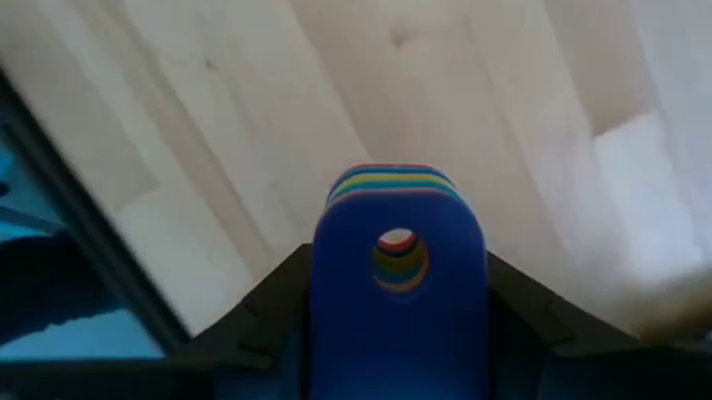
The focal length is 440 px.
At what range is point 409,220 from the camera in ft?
0.25

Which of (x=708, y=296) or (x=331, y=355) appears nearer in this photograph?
(x=331, y=355)

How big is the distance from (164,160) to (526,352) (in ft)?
0.89

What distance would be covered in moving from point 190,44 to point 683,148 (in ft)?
1.06

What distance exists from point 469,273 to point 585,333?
2.0 centimetres

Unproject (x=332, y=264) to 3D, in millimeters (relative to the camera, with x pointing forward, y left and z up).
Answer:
(77, 4, -11)

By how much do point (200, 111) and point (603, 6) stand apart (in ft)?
0.84

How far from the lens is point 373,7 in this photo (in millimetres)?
259

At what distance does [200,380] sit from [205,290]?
300 mm

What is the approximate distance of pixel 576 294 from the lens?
324mm

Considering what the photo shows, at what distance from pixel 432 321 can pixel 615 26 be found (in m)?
0.27

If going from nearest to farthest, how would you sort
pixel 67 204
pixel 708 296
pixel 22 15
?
pixel 22 15 → pixel 67 204 → pixel 708 296

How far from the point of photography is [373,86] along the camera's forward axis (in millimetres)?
274

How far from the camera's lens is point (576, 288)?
0.32 metres

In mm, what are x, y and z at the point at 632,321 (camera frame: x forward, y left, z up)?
(333, -204, -90)

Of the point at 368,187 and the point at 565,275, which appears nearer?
the point at 368,187

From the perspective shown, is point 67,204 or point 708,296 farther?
point 708,296

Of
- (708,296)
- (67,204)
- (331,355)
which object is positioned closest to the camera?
(331,355)

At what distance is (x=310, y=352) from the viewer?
0.08m

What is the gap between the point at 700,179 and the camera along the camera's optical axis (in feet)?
0.99

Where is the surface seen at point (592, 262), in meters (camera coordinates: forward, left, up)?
(0.317, -0.167, -0.044)

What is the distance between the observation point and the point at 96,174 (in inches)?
11.29

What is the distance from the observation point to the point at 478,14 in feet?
0.86
